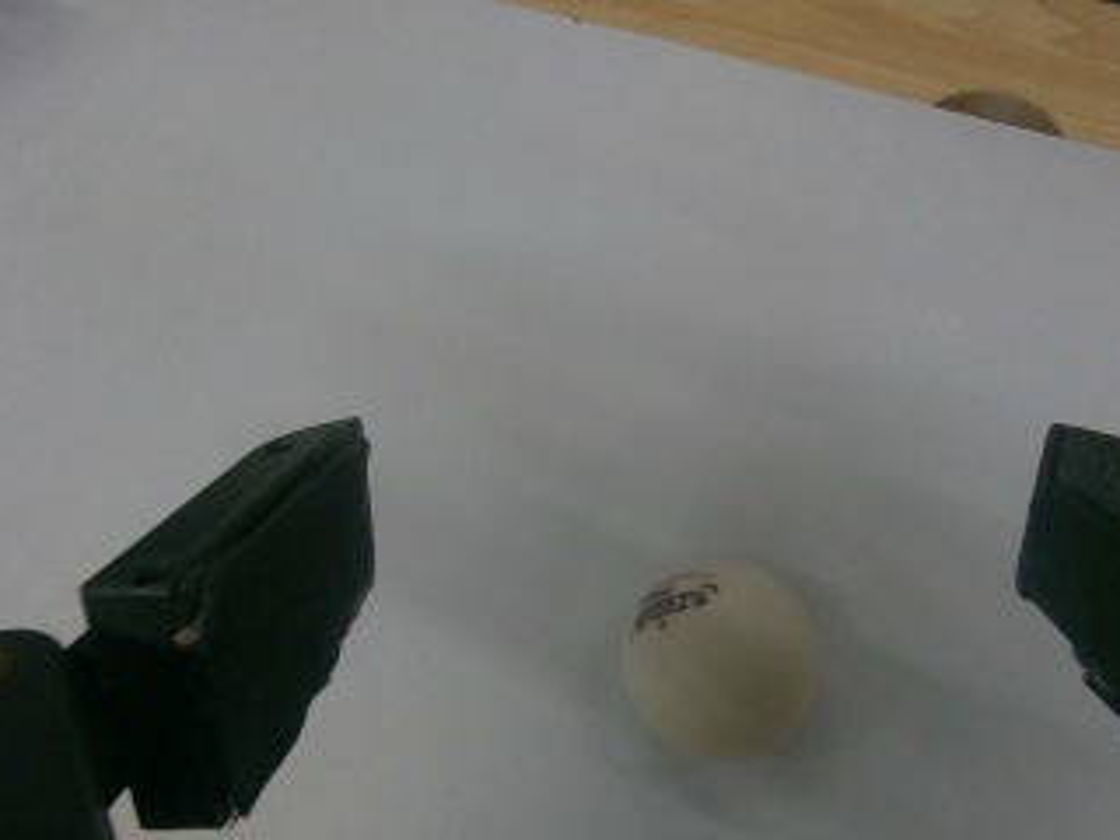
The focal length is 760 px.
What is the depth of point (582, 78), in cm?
27.2
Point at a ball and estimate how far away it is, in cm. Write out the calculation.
Position in the image: (719, 659)
Opposite edges: (722, 561), (722, 757)
Apparent span = 757 − 561 = 196 px
Physical span ≈ 3.8 cm
Depth = focal length × physical span ÷ apparent span = 760 × 3.8 ÷ 196 = 14.7 cm
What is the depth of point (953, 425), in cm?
20.3
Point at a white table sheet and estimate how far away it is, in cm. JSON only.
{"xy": [579, 264], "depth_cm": 23.6}
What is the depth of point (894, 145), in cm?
24.7
